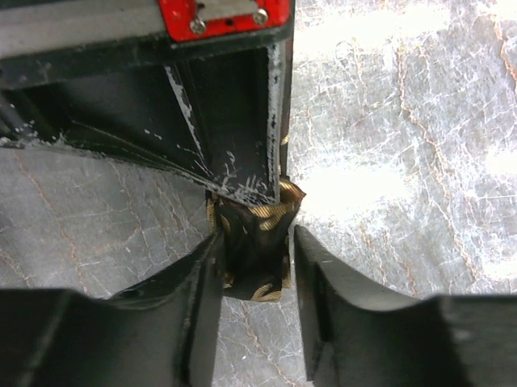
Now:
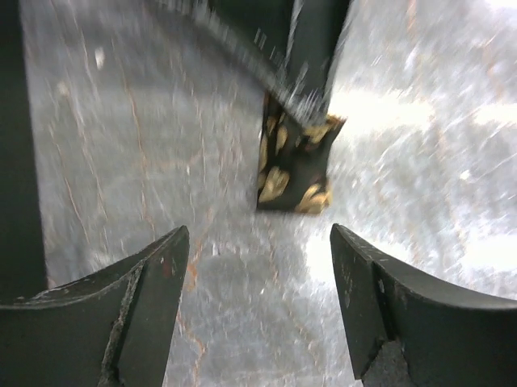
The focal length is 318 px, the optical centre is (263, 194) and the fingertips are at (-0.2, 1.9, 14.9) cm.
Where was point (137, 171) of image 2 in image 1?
[69, 261]
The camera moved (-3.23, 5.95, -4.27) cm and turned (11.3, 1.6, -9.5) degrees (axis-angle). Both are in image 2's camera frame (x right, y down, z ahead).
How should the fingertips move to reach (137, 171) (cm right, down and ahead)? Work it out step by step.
Same point in image 1: (69, 261)
Lens distortion: small
Corrected for the turn = (69, 261) rotated by (-11.3, -1.6, 9.5) degrees = (31, 295)
Shift in y = 295 - 171 = 124 px
Pixels from centre = 295 - 194 = 101 px
Depth = (focal length * move down - pixels from centre * move ahead) / shift = (318 * 5.95 - 101 * (-4.27)) / 124 = (1892.1 - (-431.27)) / 124 = 2323.37 / 124 = 18.7 cm
Right of the camera = (x - centre x) * depth / focal length = (137 - 263) * 18.7 / 318 = -7.4 cm
Down from the camera = (y - centre y) * depth / focal length = (171 - 194) * 18.7 / 318 = -1.4 cm
From the fingertips = (right, down, depth) - fingertips = (-7.4, -1.4, 18.7) - (-0.2, 1.9, 14.9) = (-7.2, -3.3, 3.8) cm
Between the fingers? no
